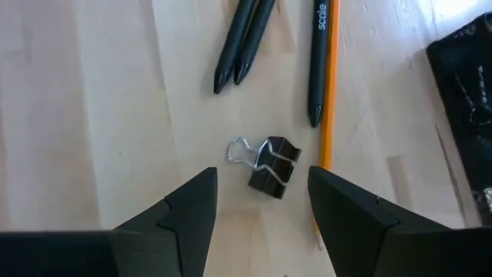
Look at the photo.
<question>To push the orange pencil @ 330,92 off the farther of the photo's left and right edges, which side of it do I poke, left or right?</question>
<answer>Right</answer>
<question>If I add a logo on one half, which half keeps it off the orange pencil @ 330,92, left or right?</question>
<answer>Left</answer>
